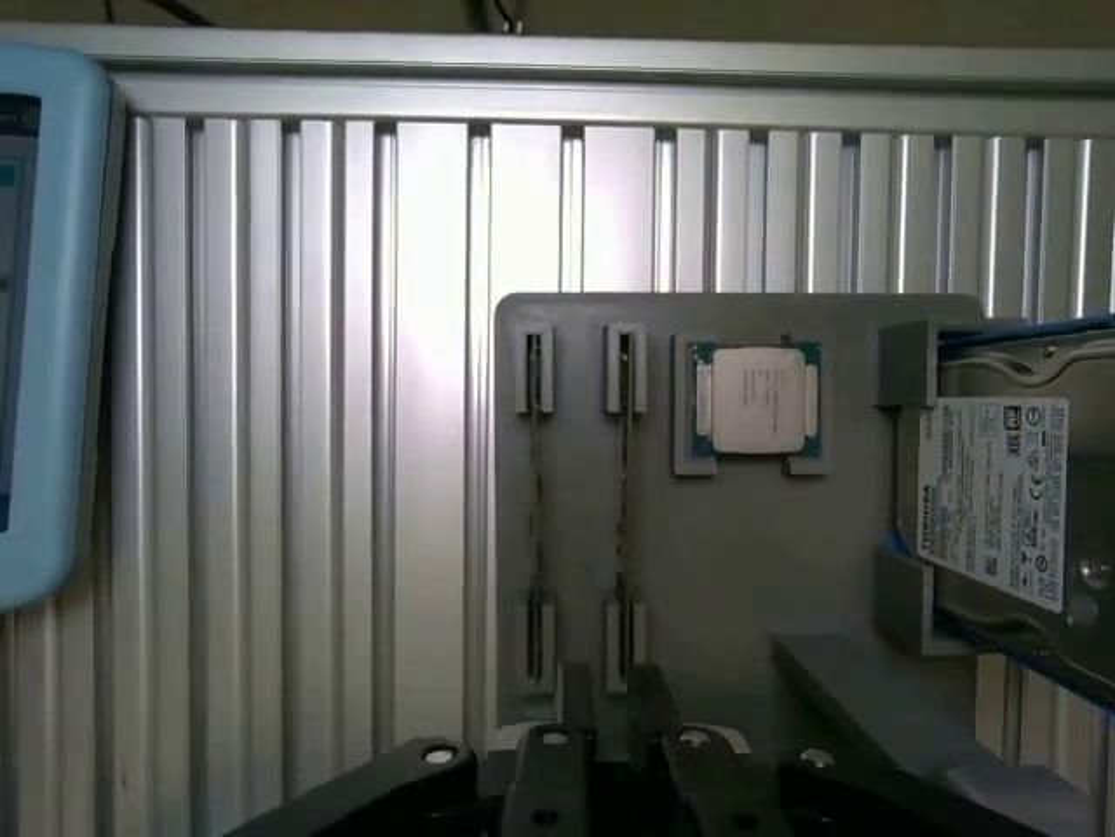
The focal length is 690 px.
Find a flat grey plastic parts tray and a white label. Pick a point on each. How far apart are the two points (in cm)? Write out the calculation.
Flat grey plastic parts tray: at (730, 578), depth ≈ 29.0 cm
White label: at (995, 497), depth ≈ 22.1 cm
Gap across the image ≈ 8.0 cm
Depth gap = 29.0 - 22.1 = 6.9 cm
Distance = sqrt(gap across the image^2 + depth gap^2) = sqrt(8.0^2 + 6.9^2) = 10.6 cm
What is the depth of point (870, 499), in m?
0.290
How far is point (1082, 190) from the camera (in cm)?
29.8
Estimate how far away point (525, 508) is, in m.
0.288
